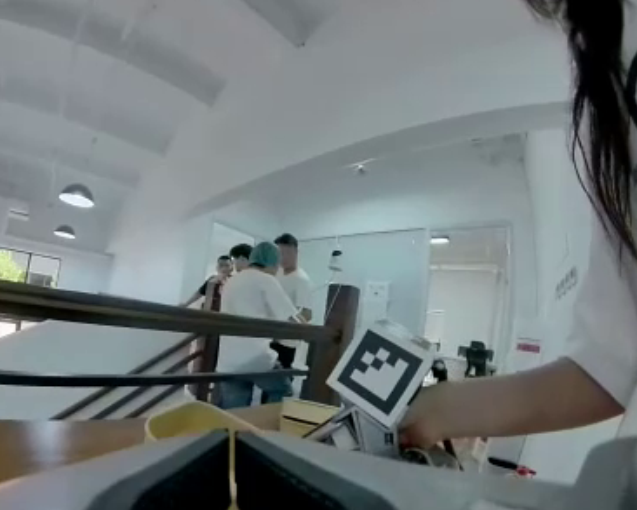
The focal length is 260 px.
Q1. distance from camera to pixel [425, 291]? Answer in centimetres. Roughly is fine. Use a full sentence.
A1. In this image, the depth of pixel [425, 291] is roughly 301 cm.

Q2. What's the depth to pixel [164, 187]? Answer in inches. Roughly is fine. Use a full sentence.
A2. Pixel [164, 187] lies at roughly 128 in from the camera.

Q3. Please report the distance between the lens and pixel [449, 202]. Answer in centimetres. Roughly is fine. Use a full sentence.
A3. Looking through the camera, pixel [449, 202] is about 315 cm away.

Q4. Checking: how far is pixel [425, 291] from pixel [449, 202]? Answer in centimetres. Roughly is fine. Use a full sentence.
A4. The estimated distance from pixel [449, 202] to pixel [425, 291] is 106 cm.

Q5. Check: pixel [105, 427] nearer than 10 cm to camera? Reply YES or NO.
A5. NO.

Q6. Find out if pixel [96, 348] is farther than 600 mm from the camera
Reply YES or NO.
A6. YES.

